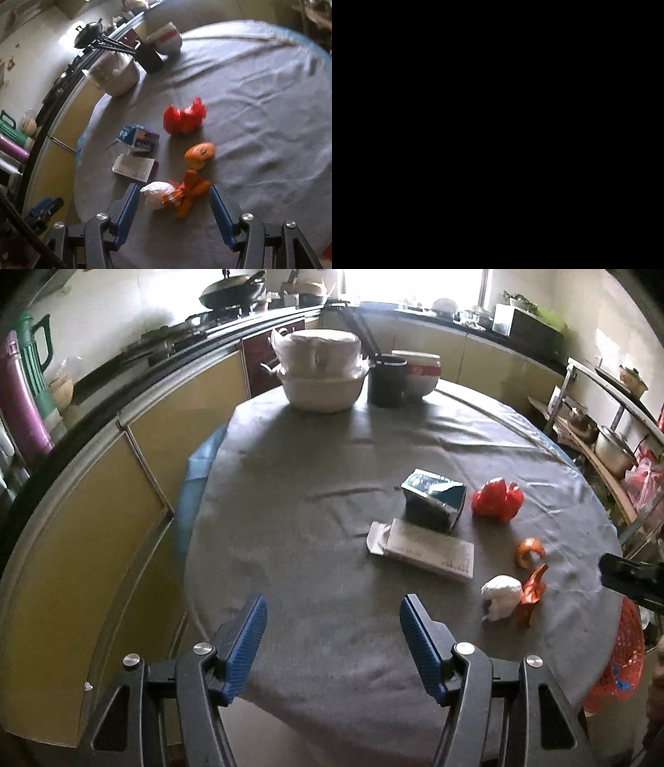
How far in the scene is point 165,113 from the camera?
0.278m

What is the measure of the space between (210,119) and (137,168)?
0.168 metres

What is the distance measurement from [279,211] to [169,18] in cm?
163.8

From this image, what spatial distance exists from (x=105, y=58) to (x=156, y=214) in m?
0.494

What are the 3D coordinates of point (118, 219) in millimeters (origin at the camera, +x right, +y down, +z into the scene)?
(-27, 48, 75)

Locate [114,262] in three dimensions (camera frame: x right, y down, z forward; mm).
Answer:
(-108, 252, 217)

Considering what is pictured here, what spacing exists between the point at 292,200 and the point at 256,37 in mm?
457

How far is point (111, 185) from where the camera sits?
33.4 cm

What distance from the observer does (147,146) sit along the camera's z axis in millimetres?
306

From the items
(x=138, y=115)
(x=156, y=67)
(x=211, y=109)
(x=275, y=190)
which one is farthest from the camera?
(x=156, y=67)

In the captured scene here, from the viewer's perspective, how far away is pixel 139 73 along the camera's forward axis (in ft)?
1.831

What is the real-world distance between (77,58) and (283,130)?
119.8 cm

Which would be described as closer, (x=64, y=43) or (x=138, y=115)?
(x=138, y=115)

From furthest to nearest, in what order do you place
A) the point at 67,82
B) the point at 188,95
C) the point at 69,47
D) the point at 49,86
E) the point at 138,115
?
the point at 69,47
the point at 49,86
the point at 67,82
the point at 138,115
the point at 188,95

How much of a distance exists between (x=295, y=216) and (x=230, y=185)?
111mm

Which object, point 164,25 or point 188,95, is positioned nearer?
point 188,95

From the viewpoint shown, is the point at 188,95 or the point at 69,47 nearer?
the point at 188,95

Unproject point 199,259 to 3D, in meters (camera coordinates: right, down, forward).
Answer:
(0.046, 0.173, 0.160)

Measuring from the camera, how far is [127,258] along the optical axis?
21.0cm

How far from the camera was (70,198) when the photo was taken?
567mm

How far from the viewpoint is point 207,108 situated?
0.997 feet

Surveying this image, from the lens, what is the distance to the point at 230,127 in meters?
0.253

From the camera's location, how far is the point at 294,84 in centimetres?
21.5
